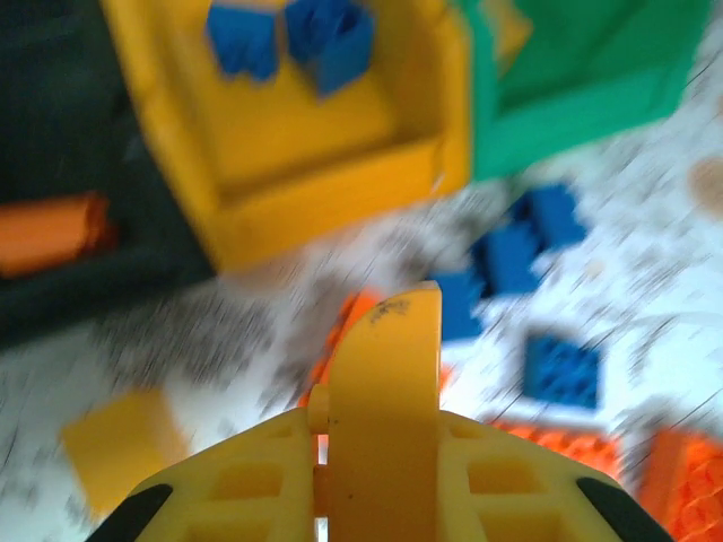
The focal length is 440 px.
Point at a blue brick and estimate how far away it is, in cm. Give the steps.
Location: (560, 369)
Opposite edges: (559, 403), (565, 342)
Size in the image = √((565 - 559)² + (403 - 342)²) = 61 px
Actual size ≈ 2.8 cm
Depth = focal length × actual size / size in the image = 440 × 2.8 / 61 = 20.2 cm
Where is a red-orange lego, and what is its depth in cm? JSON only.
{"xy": [681, 494], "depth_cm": 19.6}
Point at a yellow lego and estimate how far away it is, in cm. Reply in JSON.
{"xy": [415, 473], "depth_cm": 7.0}
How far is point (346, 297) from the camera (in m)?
0.222
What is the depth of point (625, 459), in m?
0.216
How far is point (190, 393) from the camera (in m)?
0.207
